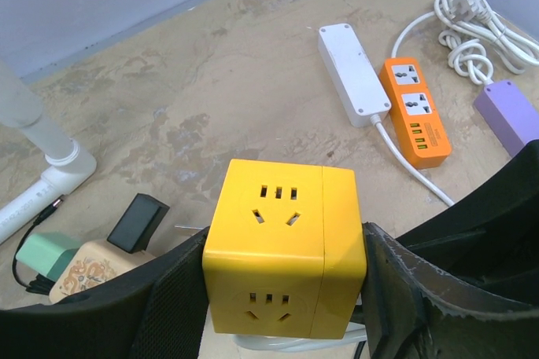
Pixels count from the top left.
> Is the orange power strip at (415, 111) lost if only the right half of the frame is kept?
No.
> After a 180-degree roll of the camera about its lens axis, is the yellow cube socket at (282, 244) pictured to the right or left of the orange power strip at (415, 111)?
Right.
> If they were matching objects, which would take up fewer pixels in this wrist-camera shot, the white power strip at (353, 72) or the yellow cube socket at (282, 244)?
The white power strip.
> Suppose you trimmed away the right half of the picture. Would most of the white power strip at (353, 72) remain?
No.
